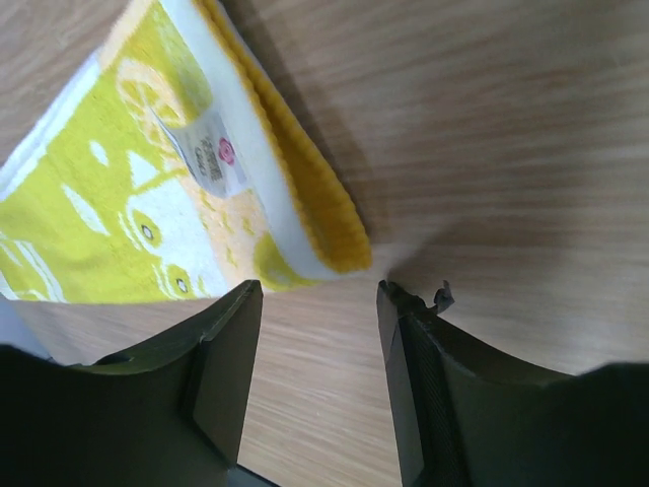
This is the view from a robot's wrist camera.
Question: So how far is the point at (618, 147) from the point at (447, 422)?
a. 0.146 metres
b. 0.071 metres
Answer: b. 0.071 metres

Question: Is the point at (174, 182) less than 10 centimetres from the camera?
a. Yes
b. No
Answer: b. No

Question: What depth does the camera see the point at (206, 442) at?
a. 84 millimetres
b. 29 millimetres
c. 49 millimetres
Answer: a. 84 millimetres

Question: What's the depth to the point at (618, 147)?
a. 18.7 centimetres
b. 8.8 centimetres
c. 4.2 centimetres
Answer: b. 8.8 centimetres

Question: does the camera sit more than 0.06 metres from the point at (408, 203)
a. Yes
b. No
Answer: a. Yes

